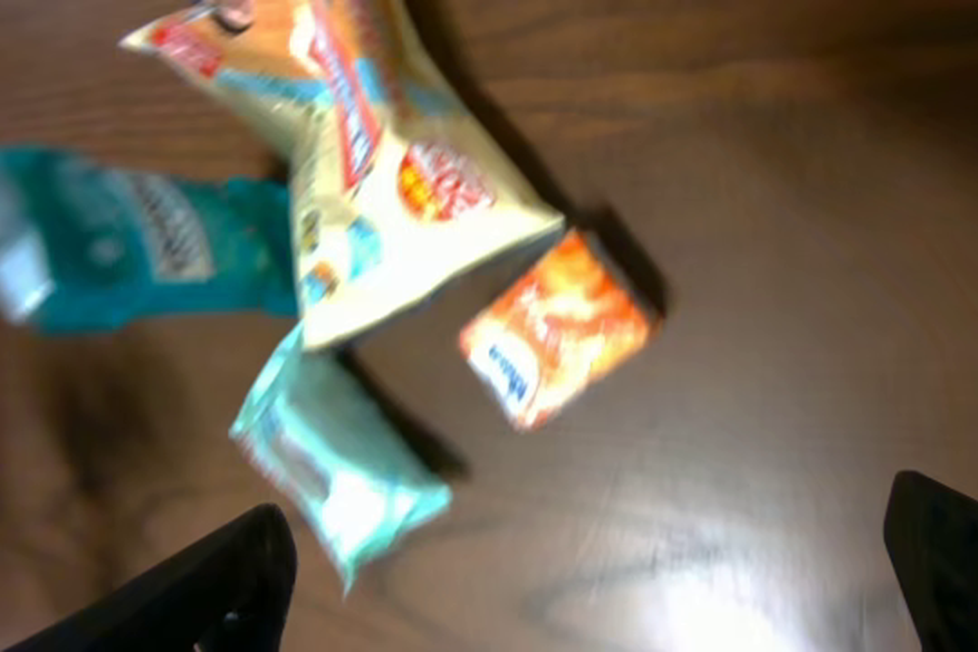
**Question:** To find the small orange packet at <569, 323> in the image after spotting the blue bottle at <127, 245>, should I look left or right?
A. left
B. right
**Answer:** B.

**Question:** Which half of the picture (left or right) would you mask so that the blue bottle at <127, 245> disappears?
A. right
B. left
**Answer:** B.

